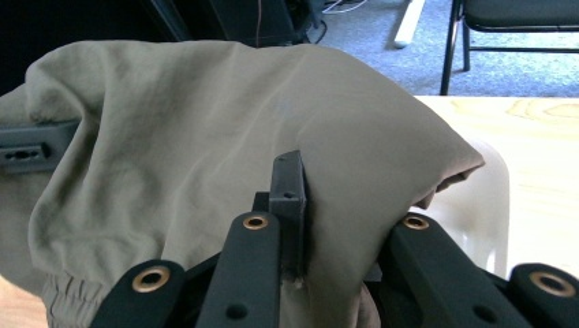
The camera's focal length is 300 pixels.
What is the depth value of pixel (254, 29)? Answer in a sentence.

I'd estimate 141.8 cm.

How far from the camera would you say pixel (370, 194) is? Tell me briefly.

Close to 8.0 cm.

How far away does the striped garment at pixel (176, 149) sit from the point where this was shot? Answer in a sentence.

I can't tell, because I don't see any striped garment.

